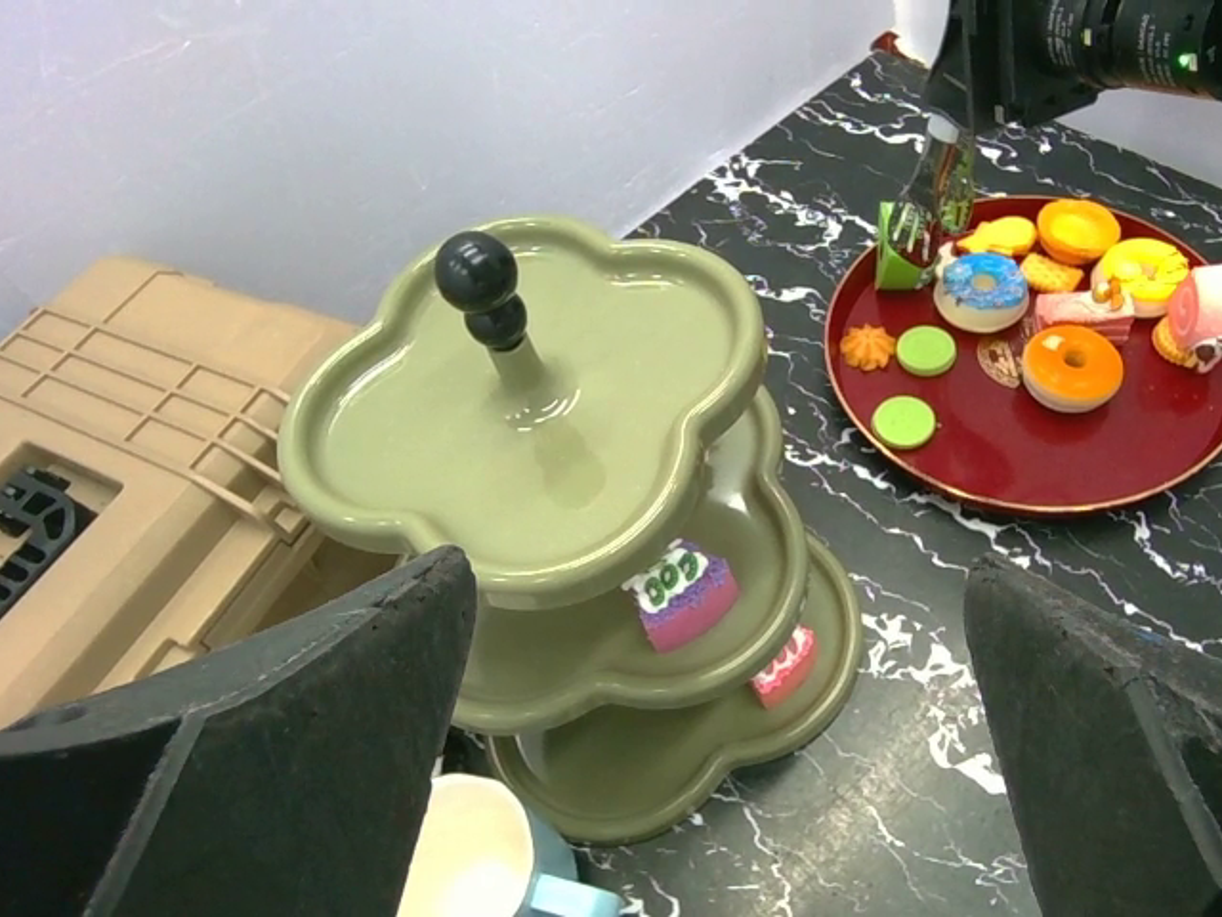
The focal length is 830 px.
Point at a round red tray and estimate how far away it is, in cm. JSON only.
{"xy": [1028, 459], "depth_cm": 57.2}
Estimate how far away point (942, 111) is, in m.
0.484
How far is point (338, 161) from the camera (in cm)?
58.6
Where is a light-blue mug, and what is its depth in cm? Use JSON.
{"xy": [493, 860], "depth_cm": 37.5}
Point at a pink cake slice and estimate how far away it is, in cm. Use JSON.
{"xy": [686, 591], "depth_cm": 37.7}
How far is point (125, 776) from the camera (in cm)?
6.4
